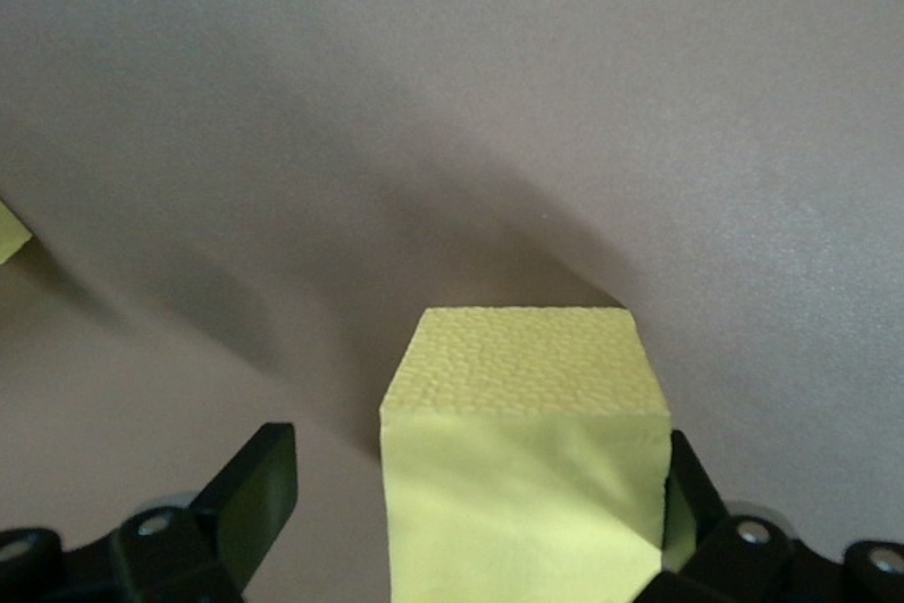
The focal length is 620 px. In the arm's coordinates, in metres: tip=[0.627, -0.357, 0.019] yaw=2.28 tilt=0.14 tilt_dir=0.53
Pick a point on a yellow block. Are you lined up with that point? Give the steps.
Yellow block: at (522, 454)
Where the gripper would land: (473, 461)
Error right in the picture ≈ 0.014 m
Error up in the picture ≈ 0.025 m
Picture right, in the arm's axes = (cos(yaw), sin(yaw)) = (cos(2.28), sin(2.28)) = (-0.651, 0.759)
Picture up, in the arm's axes = (-sin(yaw), cos(yaw)) = (-0.759, -0.651)
Move = error right · picture right + error up · picture up = 0.014 · (-0.651, 0.759) + 0.025 · (-0.759, -0.651) = (-0.028, -0.006) m
Target = tip + move = (0.627, -0.357) + (-0.028, -0.006) = (0.599, -0.363) m
Length of the move = √((-0.028)² + (-0.006)²) = 0.029 m
Lined up (within 0.02 m)? 0.029 ≥ 0.02, so no
